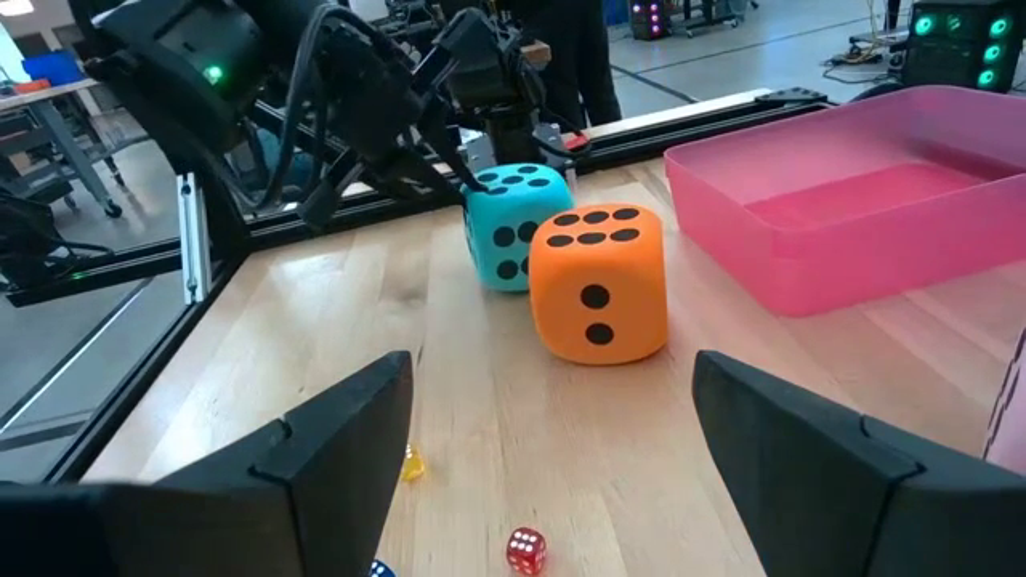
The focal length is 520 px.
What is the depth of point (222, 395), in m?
0.389
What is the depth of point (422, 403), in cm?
33.7
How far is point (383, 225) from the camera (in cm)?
62.3
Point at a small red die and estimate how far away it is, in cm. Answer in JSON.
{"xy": [525, 550], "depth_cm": 22.3}
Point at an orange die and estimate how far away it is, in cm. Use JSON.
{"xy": [597, 247], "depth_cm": 29.9}
